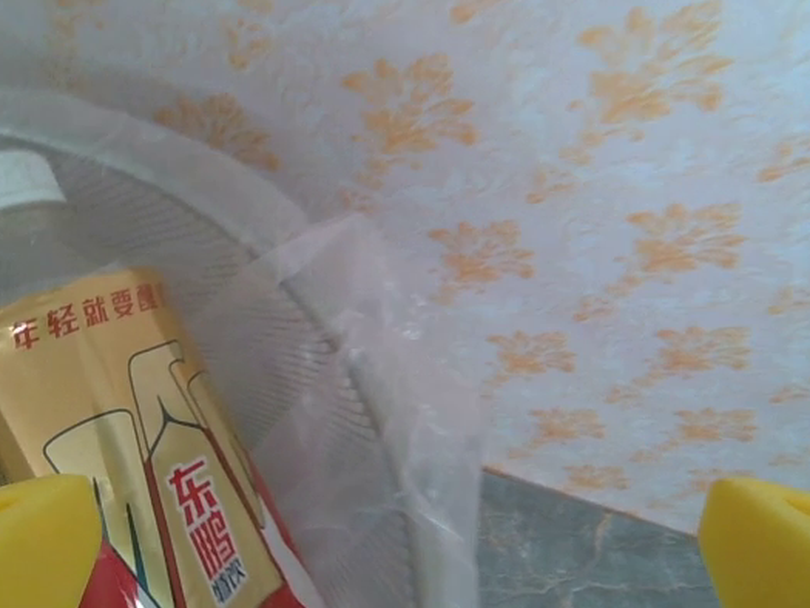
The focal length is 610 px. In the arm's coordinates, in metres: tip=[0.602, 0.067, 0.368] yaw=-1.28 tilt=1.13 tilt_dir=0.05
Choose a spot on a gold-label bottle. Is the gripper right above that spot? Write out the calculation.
Gold-label bottle: pixel (74, 417)
Going straight down, the gripper lands at: (249, 591)
Offset right in the image ≈ -0.054 m
Offset up in the image ≈ 0.034 m
Image right, in the arm's axes = (cos(yaw), sin(yaw)) = (cos(-1.28), sin(-1.28)) = (0.287, -0.958)
Image up, in the arm's axes = (-sin(yaw), cos(yaw)) = (0.958, 0.287)
Move = offset right * image right + offset up * image up = -0.054 * (0.287, -0.958) + 0.034 * (0.958, 0.287) = (0.017, 0.061) m
Goal = tip + move = (0.602, 0.067) + (0.017, 0.061) = (0.619, 0.128) m
Distance to move = sqrt(0.017^2 + 0.061^2) = 0.063 m
Lined up (within 0.02 m)? 0.063 >= 0.02, so no
